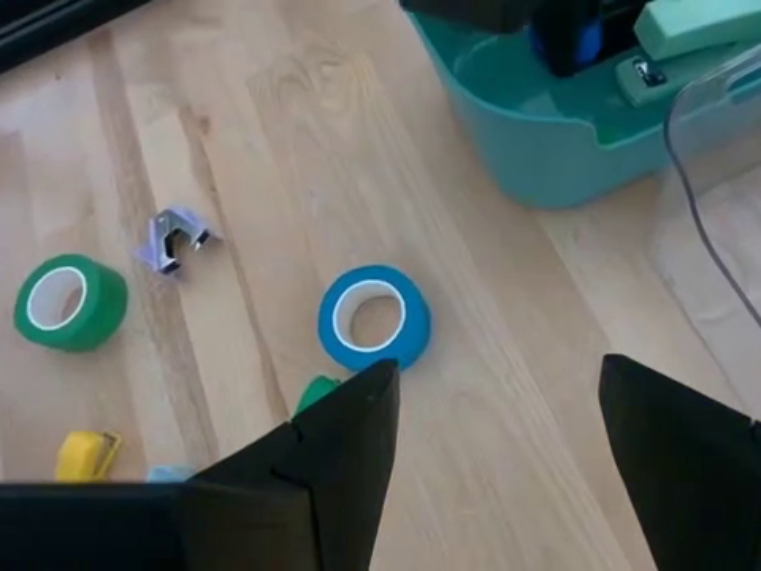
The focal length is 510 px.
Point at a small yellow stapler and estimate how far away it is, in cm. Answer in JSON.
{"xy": [89, 449], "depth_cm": 29.7}
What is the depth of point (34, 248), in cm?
37.6
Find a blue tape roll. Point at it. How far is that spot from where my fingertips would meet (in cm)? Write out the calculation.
Where the fingertips would meet: pixel (498, 377), depth ≈ 10.9 cm
Blue tape roll: pixel (371, 283), depth ≈ 30.0 cm
Forward = object depth - fingertip depth = 30.0 - 10.9 = 19.1 cm
Right of the fingertips ≈ -5.5 cm
Down from the fingertips ≈ -2.2 cm
Total distance = sqrt(forward^2 + right^2 + down^2) = sqrt(19.1^2 + (-5.5)^2 + (-2.2)^2) = 20.0 cm
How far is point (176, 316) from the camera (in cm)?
33.9
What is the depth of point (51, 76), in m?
0.431
